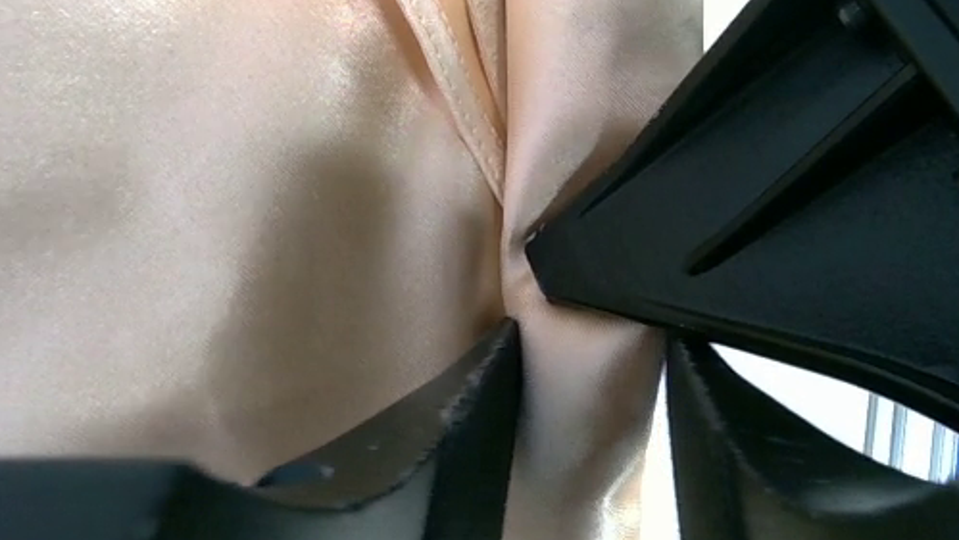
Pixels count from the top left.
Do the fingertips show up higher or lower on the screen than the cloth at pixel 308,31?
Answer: lower
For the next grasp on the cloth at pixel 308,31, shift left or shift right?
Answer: left
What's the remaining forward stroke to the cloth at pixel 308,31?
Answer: 2.6 centimetres
